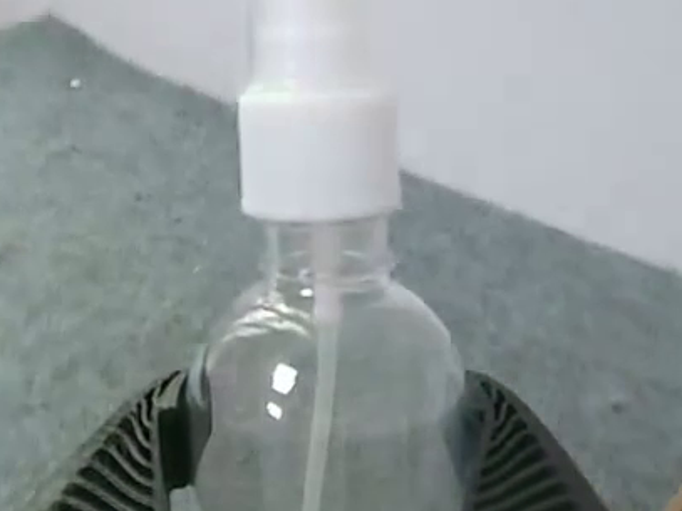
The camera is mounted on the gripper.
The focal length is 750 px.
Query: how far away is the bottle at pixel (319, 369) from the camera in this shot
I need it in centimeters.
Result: roughly 11cm
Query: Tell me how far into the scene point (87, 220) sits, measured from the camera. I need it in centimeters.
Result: roughly 55cm
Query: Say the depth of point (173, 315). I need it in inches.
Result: roughly 19in
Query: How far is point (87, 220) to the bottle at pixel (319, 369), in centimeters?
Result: roughly 47cm
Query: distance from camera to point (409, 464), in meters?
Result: roughly 0.12m
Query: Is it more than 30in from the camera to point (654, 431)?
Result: no
